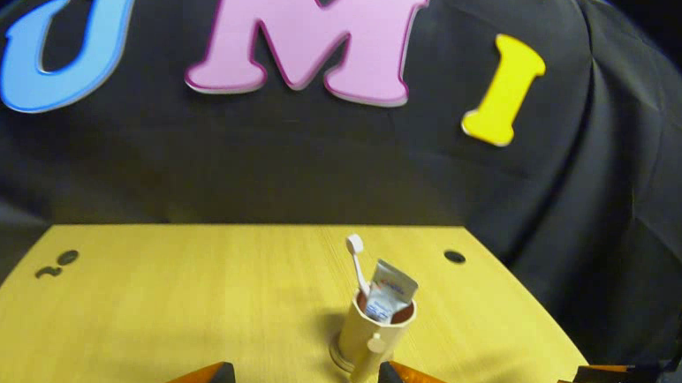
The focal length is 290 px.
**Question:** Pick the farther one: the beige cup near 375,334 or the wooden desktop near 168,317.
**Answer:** The wooden desktop

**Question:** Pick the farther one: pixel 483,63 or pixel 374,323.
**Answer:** Pixel 483,63

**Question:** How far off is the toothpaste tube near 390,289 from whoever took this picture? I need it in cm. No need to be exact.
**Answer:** 26 centimetres

